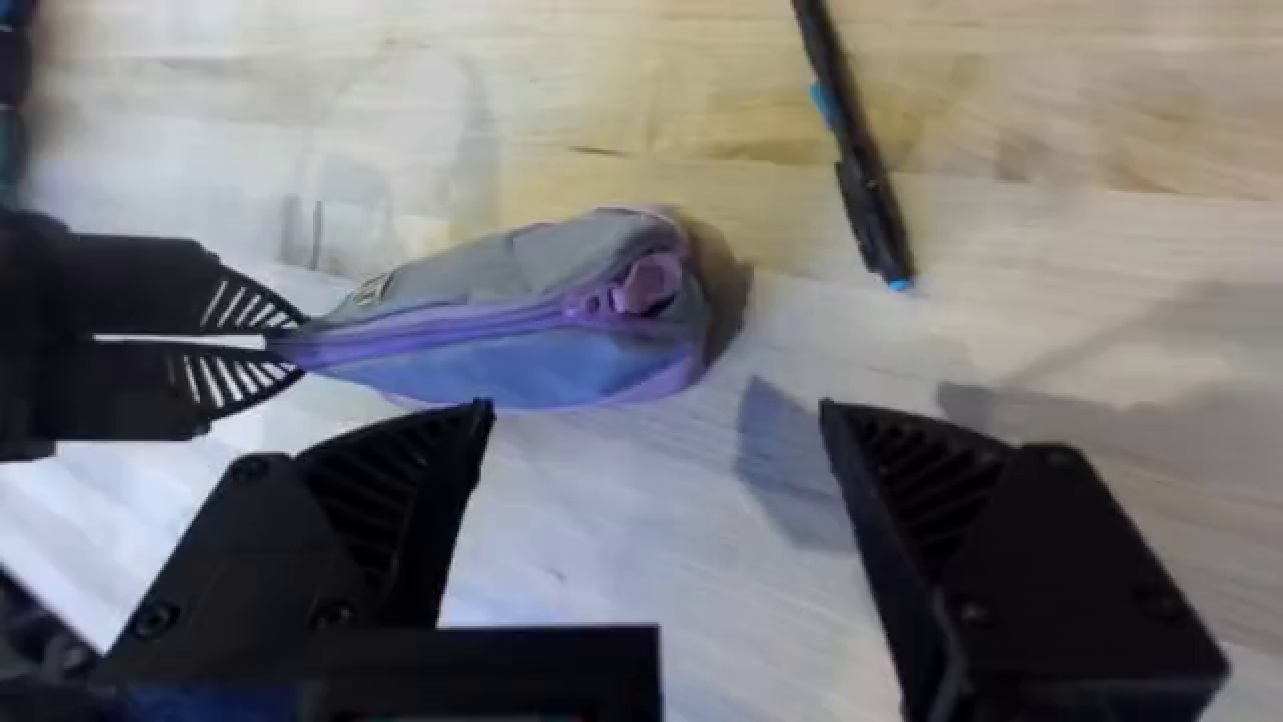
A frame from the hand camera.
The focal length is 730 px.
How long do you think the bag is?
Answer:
6.6 inches
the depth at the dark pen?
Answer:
11.3 inches
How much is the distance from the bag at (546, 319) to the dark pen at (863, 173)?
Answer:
5.4 inches
